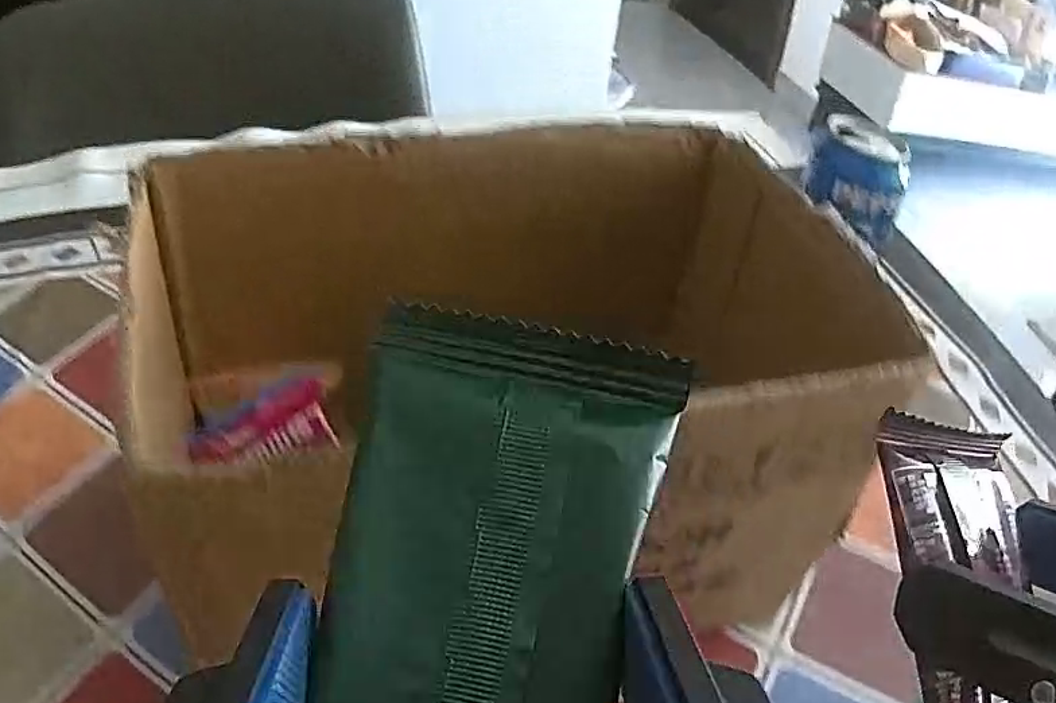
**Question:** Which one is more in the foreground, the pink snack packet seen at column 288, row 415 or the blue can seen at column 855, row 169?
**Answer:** The pink snack packet, it seems.

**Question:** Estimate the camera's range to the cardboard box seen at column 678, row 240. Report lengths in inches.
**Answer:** Close to 13.7 in.

